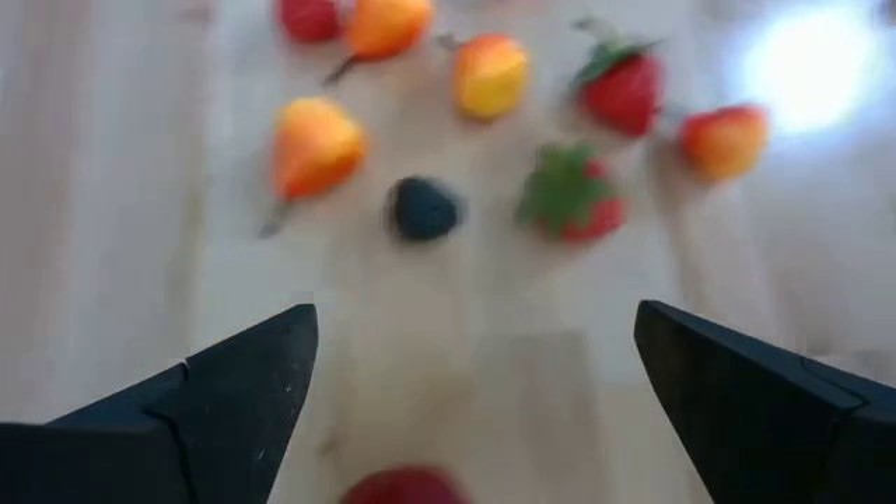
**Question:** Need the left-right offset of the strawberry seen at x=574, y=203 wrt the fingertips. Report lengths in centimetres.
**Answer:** 3.3cm right, roughly.

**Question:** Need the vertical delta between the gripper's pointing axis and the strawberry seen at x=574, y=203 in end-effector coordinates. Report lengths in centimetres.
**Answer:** You need 1.6cm up.

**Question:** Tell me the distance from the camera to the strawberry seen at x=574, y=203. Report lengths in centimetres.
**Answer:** It's 15.5cm away.

